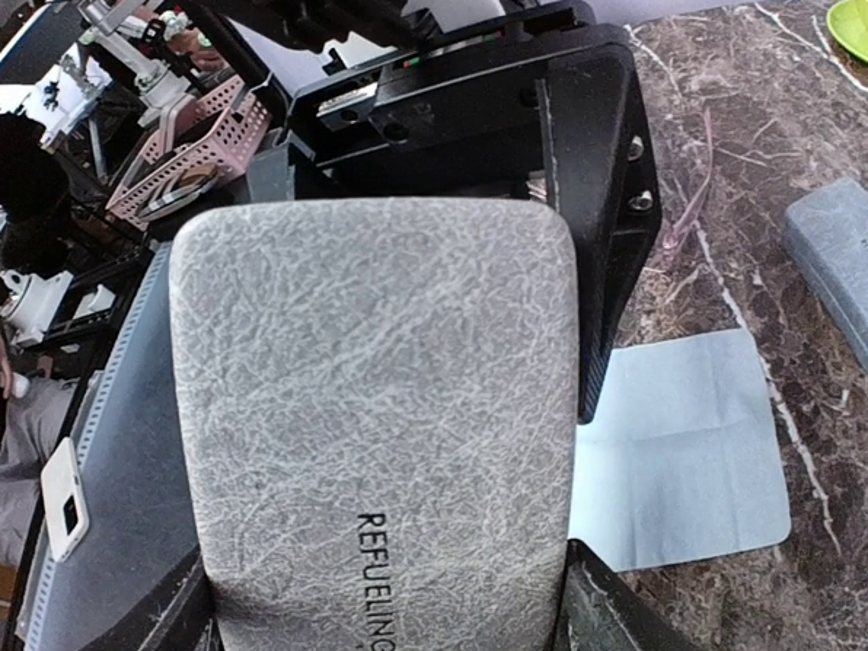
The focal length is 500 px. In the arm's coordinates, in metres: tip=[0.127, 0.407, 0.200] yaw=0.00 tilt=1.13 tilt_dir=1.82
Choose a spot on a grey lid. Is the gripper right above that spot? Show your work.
Grey lid: at (372, 404)
Spot straight below the gripper: (390, 570)
Error right in the picture ≈ 0.015 m (measured parallel to the ground, though from here the point appears left of the landing spot)
Error up in the picture ≈ 0.021 m
Picture right, in the arm's axes = (cos(yaw), sin(yaw)) = (cos(0.00), sin(0.00)) = (1.000, 0.000)
Picture up, in the arm's axes = (-sin(yaw), cos(yaw)) = (0.000, 1.000)
Move = error right * picture right + error up * picture up = 0.015 * (1.000, 0.000) + 0.021 * (0.000, 1.000) = (0.015, 0.021) m
Goal = tip + move = (0.127, 0.407) + (0.015, 0.021) = (0.142, 0.428) m
Length of the move = sqrt(0.015^2 + 0.021^2) = 0.026 m
Lined up (within 0.02 m)? 0.026 >= 0.02, so no
